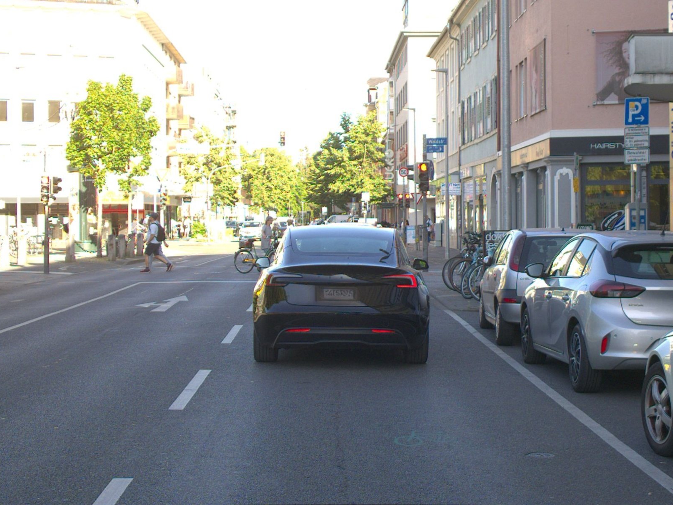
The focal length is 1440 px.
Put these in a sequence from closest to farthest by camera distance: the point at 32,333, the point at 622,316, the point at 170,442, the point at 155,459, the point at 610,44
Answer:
the point at 155,459, the point at 170,442, the point at 622,316, the point at 32,333, the point at 610,44

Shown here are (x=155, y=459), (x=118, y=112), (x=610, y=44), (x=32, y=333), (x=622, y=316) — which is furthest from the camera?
(x=118, y=112)

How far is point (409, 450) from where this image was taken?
31.8ft

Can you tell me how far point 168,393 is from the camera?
41.3ft

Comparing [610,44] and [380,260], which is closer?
[380,260]

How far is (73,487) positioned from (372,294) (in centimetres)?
641

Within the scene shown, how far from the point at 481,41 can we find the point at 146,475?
5892cm

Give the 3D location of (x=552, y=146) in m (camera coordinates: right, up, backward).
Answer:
(6.59, 3.20, -43.95)

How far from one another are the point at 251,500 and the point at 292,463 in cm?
127

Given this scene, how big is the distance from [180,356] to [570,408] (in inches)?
213

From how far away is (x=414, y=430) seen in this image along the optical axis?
10572 millimetres

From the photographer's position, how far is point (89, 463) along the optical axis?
905cm

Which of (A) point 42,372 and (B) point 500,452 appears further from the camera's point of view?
(A) point 42,372

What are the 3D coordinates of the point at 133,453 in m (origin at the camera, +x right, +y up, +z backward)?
(-1.33, -1.31, -9.51)

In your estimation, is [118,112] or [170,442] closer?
[170,442]

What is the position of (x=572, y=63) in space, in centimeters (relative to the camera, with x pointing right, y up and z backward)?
(692, 549, -4220)

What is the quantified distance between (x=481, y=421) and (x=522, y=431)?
0.46 m

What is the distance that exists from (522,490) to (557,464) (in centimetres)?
82

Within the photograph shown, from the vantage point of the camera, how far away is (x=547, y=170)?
4735 cm

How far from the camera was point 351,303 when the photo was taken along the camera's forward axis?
1417 centimetres

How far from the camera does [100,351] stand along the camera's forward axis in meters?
16.4

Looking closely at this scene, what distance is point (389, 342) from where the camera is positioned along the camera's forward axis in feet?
46.7

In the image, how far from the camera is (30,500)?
792 centimetres
